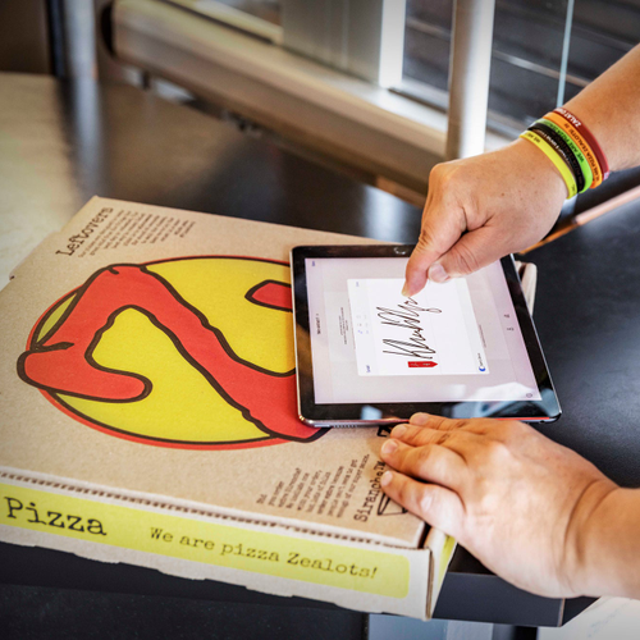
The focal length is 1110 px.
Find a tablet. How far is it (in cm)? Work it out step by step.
Pixel: (412, 342)
Edge pixels: (295, 316), (548, 373)
Apparent size = sqrt((548 - 295)^2 + (373 - 316)^2) = 259 px
Real size: about 22.0 cm
Depth = focal length * real size / apparent size = 1110 * 22.0 / 259 = 94.3 cm
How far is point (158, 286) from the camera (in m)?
0.99
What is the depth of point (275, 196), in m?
1.30
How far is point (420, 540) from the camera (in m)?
0.78
